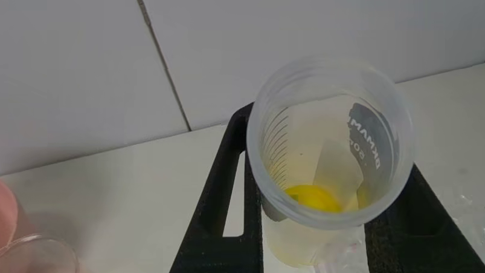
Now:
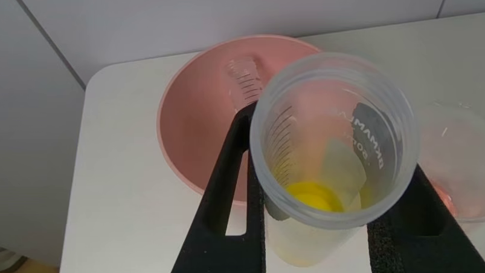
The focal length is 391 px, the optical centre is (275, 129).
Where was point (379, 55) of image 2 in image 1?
[121, 175]
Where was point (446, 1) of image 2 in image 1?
[184, 122]
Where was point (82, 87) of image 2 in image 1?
out of view
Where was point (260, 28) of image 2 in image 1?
[16, 160]
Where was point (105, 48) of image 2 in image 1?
out of view
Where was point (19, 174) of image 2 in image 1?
out of view
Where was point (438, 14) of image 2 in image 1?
[187, 132]
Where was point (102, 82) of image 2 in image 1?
out of view
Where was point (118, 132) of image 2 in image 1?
out of view
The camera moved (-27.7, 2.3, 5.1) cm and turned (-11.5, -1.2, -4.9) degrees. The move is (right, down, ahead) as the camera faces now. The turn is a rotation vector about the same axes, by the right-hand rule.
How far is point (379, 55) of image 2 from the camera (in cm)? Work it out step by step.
In image 1: (121, 175)
Lens distortion: small
Corrected for the turn = (121, 175) rotated by (11.5, 1.2, 4.9) degrees = (130, 83)
Shift in x = 130 - 379 = -249 px
Pixels from centre = 130 - 275 = -145 px
Depth = (focal length * move right - pixels from centre * move ahead) / shift = (391 * (-27.7) - (-145) * 5.1) / (-249) = (-10830.7 - (-739.5)) / (-249) = -10091.2 / (-249) = 40.5 cm
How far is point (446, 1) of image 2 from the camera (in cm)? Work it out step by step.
In image 1: (184, 122)
Lens distortion: small
Corrected for the turn = (184, 122) rotated by (11.5, 1.2, 4.9) degrees = (195, 35)
Shift in x = 195 - 446 = -251 px
Pixels from centre = 195 - 275 = -80 px
Depth = (focal length * move right - pixels from centre * move ahead) / shift = (391 * (-27.7) - (-80) * 5.1) / (-251) = (-10830.7 - (-408)) / (-251) = -10422.7 / (-251) = 41.5 cm
